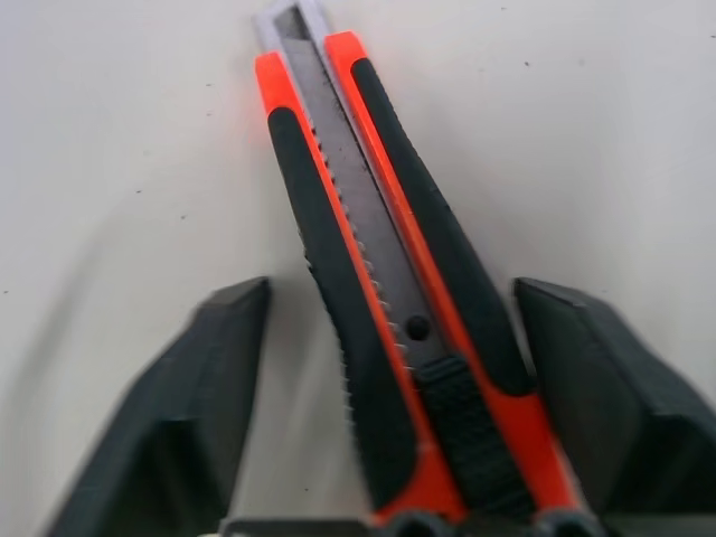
depth of the utility knife at pixel [391, 291]
Report lengths in inches. Reply in plain English.
Answer: From the lens, the utility knife at pixel [391, 291] is about 3.8 inches away.
I want the one farther from the camera, the point at [426, 434] or the point at [188, 194]. Reply in plain English.
Answer: As for the point at [426, 434] and the point at [188, 194], the farther away is the point at [188, 194].
Tell me how far it is between the point at [358, 103] and the utility knife at pixel [391, 291]. Report lengths in inches. Reply in plain English.
Answer: The distance separating the point at [358, 103] and the utility knife at pixel [391, 291] is roughly 1.8 inches.
Depth estimate for the point at [46, 330], please. Report lengths in inches. Reply in plain English.
Answer: The scene depth at the point at [46, 330] is 3.9 inches.
Give me the depth of the point at [446, 305]. Report lengths in inches. Reply in plain English.
Answer: The camera's distance to the point at [446, 305] comes out to 3.6 inches.
Could you estimate how far the point at [365, 511] is from the camera? Report lengths in inches. Reply in plain English.
Answer: By my estimate, the point at [365, 511] is 3.5 inches from the camera.
